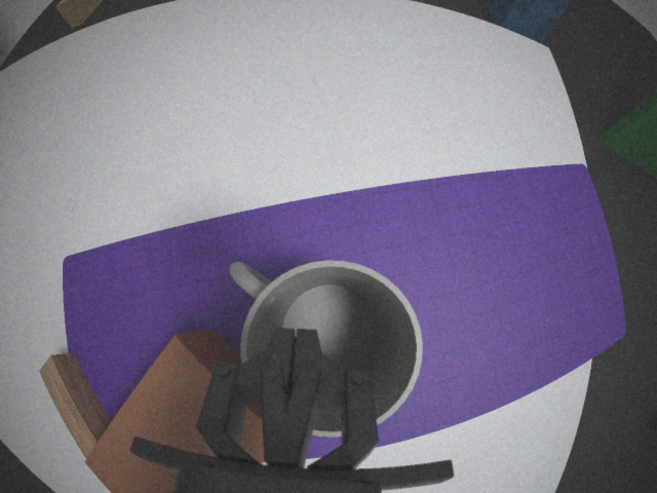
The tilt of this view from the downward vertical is 12 deg.
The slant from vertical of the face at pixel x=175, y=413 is 90 deg.
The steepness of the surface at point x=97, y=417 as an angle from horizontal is 90 deg.
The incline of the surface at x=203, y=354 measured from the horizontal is 90 deg.
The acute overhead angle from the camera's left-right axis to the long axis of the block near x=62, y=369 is 50 deg.
